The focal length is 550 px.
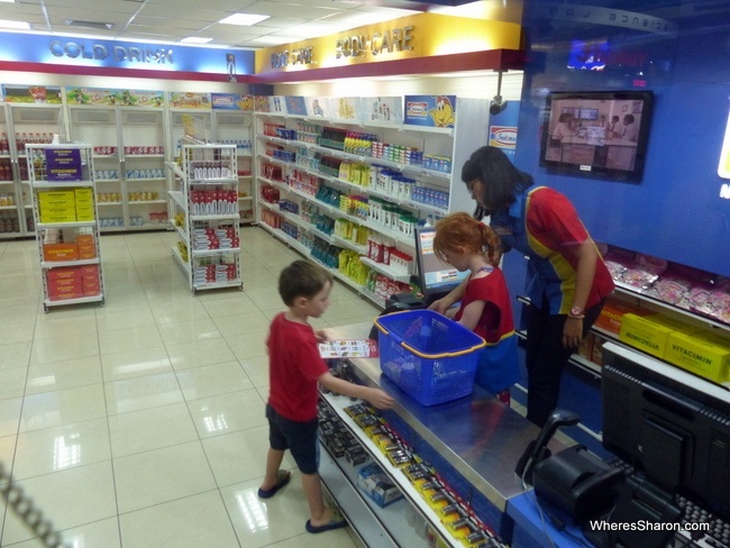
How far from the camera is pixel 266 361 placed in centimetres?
505

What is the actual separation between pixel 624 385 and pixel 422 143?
461 cm

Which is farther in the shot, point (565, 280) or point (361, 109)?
point (361, 109)

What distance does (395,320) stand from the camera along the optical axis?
2.73 meters

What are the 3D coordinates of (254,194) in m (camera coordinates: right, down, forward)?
(-2.19, -1.57, 10.86)

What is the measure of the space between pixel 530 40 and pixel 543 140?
779 mm

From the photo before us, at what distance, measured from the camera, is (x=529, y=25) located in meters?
4.08

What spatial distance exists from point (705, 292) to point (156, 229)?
31.1ft

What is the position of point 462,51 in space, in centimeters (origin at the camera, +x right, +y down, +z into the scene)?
(94, -215, 528)

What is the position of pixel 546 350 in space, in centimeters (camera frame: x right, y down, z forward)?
(106, 45, 320)

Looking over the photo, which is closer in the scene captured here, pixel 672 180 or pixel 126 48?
pixel 672 180

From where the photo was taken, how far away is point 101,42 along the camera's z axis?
995cm

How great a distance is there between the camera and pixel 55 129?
948cm

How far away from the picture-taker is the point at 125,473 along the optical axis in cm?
344

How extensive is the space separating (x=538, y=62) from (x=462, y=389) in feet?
8.90

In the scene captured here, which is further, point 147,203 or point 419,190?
point 147,203

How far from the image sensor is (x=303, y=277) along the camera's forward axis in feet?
8.17

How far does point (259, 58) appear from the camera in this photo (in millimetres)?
10992

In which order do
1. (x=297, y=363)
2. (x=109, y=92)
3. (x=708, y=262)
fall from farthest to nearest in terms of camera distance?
(x=109, y=92) → (x=708, y=262) → (x=297, y=363)

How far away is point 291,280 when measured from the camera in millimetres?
2506

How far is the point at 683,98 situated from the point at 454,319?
1.74 metres

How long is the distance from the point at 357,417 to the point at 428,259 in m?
1.09

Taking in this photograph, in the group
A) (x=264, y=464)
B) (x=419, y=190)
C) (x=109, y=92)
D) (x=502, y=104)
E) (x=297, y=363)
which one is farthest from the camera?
(x=109, y=92)
